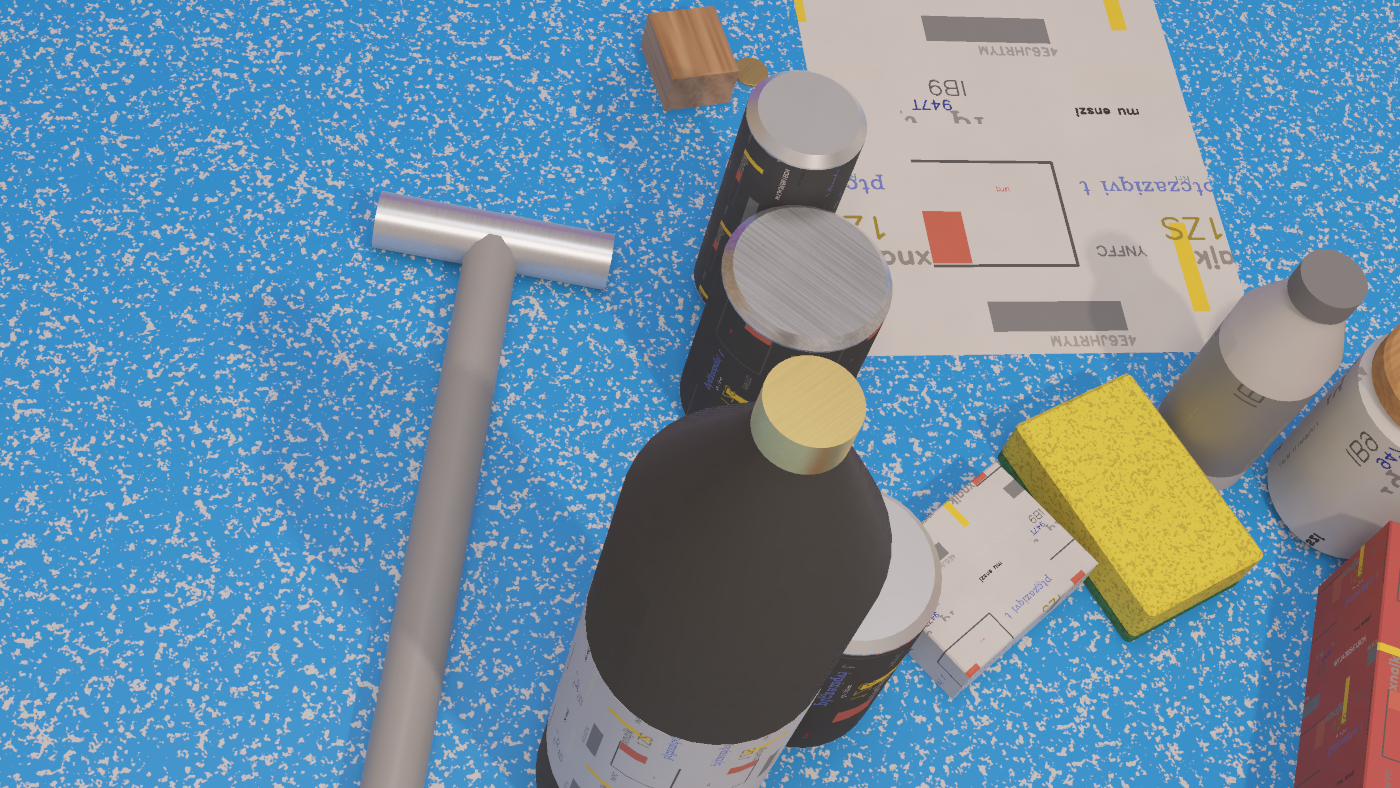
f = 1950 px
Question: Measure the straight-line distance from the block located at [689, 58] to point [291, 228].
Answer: approximately 8.5 in

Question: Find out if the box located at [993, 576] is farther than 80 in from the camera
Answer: no

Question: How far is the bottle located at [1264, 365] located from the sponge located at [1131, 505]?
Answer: approximately 3.5 in

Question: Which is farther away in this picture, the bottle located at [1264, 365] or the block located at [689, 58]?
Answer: the block

